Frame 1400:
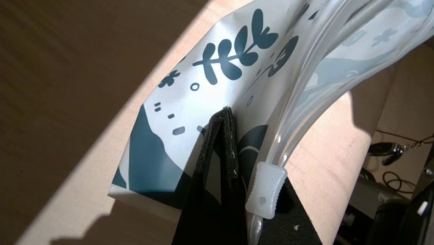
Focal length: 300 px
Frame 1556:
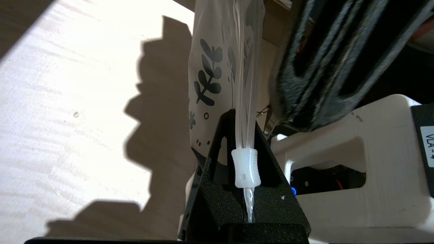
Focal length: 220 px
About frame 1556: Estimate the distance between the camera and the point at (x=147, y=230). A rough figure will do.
Approximately 201 millimeters.
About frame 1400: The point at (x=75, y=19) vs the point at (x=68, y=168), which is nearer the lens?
The point at (x=68, y=168).
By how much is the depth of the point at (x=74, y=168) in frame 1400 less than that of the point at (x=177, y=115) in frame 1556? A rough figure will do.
54 millimeters.
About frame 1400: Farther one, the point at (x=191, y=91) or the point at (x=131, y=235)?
The point at (x=131, y=235).
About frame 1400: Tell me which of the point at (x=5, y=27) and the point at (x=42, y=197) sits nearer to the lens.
The point at (x=42, y=197).
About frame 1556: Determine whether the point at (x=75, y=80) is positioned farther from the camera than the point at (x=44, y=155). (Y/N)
Y.
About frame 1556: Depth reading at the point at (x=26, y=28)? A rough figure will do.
Approximately 213 millimeters.
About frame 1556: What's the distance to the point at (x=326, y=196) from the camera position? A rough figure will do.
Approximately 285 millimeters.
